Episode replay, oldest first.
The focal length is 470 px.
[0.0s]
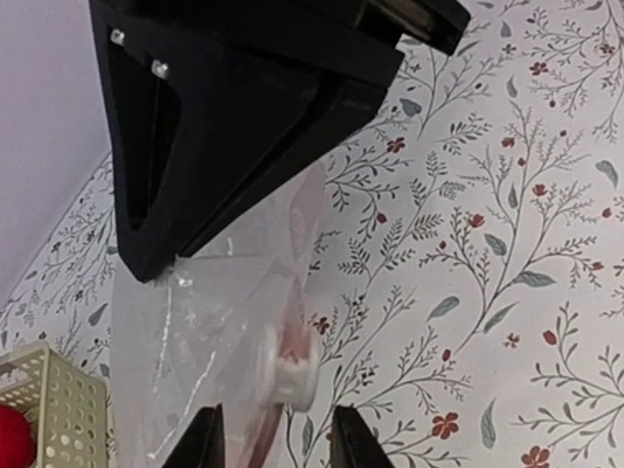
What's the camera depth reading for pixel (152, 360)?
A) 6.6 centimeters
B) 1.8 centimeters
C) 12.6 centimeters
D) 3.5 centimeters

C) 12.6 centimeters

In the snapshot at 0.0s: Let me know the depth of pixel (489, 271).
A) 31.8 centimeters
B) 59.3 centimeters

A) 31.8 centimeters

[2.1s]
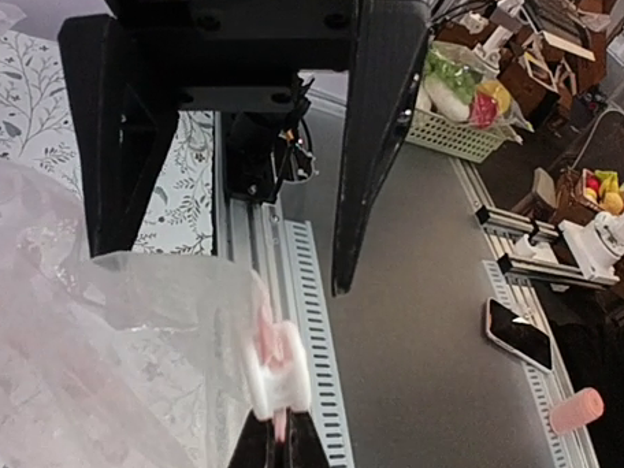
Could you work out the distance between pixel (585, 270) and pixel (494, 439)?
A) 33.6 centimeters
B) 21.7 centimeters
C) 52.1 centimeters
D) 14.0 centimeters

C) 52.1 centimeters

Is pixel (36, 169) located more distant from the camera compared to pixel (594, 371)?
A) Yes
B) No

B) No

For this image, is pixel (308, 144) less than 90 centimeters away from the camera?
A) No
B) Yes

B) Yes

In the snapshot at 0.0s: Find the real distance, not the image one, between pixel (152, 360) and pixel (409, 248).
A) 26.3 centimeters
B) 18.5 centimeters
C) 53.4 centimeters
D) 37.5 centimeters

A) 26.3 centimeters

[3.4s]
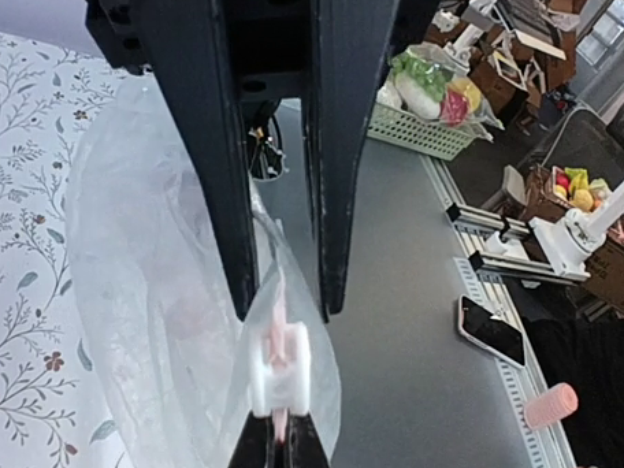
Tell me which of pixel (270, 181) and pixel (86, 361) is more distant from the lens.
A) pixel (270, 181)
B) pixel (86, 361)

A) pixel (270, 181)

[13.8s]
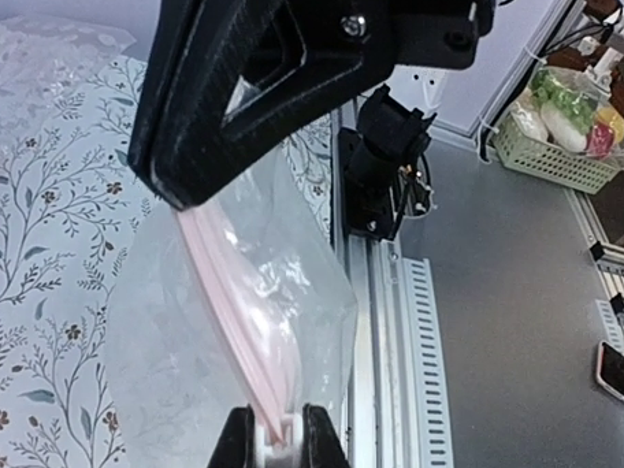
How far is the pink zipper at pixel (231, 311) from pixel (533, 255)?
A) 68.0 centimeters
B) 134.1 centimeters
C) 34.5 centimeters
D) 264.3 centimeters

A) 68.0 centimeters

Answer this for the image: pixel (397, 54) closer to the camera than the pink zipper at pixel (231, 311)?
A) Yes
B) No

B) No

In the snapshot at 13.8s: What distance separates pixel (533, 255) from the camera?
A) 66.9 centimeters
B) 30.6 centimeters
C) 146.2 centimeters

A) 66.9 centimeters

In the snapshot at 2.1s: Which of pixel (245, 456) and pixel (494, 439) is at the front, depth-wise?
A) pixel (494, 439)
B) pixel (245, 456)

B) pixel (245, 456)

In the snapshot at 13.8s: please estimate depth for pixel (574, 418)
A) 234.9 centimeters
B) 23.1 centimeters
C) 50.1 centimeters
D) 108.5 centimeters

C) 50.1 centimeters

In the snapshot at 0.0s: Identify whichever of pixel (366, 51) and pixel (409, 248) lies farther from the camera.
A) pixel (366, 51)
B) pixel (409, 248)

B) pixel (409, 248)

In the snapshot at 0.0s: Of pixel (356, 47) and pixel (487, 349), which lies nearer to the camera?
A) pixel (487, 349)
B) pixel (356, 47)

B) pixel (356, 47)

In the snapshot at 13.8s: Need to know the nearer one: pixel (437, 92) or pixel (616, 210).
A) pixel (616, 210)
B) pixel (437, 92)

B) pixel (437, 92)

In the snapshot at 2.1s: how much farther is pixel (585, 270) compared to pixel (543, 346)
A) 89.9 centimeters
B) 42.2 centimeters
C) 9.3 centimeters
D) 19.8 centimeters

D) 19.8 centimeters

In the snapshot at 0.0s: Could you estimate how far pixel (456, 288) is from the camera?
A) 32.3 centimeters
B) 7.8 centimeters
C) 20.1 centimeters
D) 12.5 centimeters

A) 32.3 centimeters

